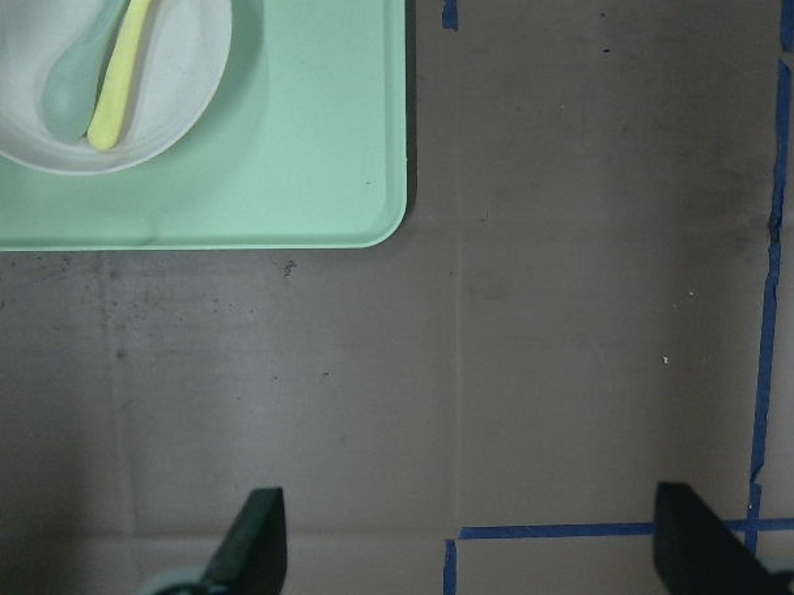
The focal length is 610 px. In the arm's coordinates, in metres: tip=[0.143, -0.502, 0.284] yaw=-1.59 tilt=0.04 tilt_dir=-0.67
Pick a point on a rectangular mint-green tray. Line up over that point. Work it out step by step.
Rectangular mint-green tray: at (292, 162)
Going straight down, the gripper lands at: (428, 330)
Error right in the image ≈ -0.093 m
Error up in the image ≈ 0.122 m
Image right, in the arm's axes = (cos(yaw), sin(yaw)) = (cos(-1.59), sin(-1.59)) = (-0.019, -1.000)
Image up, in the arm's axes = (-sin(yaw), cos(yaw)) = (1.000, -0.019)
Move = error right * image right + error up * image up = -0.093 * (-0.019, -1.000) + 0.122 * (1.000, -0.019) = (0.124, 0.091) m
Goal = tip + move = (0.143, -0.502) + (0.124, 0.091) = (0.267, -0.411) m
Distance to move = sqrt(0.124^2 + 0.091^2) = 0.154 m
Lined up to begin with (within 0.02 m)? 0.154 >= 0.02, so no
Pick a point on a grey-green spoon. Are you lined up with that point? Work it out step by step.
Grey-green spoon: at (71, 88)
Going straight down, the gripper lands at: (428, 330)
Error right in the image ≈ -0.239 m
Error up in the image ≈ 0.174 m
Image right, in the arm's axes = (cos(yaw), sin(yaw)) = (cos(-1.59), sin(-1.59)) = (-0.019, -1.000)
Image up, in the arm's axes = (-sin(yaw), cos(yaw)) = (1.000, -0.019)
Move = error right * image right + error up * image up = -0.239 * (-0.019, -1.000) + 0.174 * (1.000, -0.019) = (0.179, 0.236) m
Goal = tip + move = (0.143, -0.502) + (0.179, 0.236) = (0.322, -0.266) m
Distance to move = sqrt(0.179^2 + 0.236^2) = 0.296 m
Lined up (within 0.02 m)? 0.296 >= 0.02, so no
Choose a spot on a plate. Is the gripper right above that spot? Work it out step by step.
Plate: at (47, 3)
Going straight down, the gripper lands at: (428, 330)
Error right in the image ≈ -0.252 m
Error up in the image ≈ 0.231 m
Image right, in the arm's axes = (cos(yaw), sin(yaw)) = (cos(-1.59), sin(-1.59)) = (-0.019, -1.000)
Image up, in the arm's axes = (-sin(yaw), cos(yaw)) = (1.000, -0.019)
Move = error right * image right + error up * image up = -0.252 * (-0.019, -1.000) + 0.231 * (1.000, -0.019) = (0.236, 0.248) m
Goal = tip + move = (0.143, -0.502) + (0.236, 0.248) = (0.379, -0.254) m
Distance to move = sqrt(0.236^2 + 0.248^2) = 0.342 m
Lined up (within 0.02 m)? 0.342 >= 0.02, so no
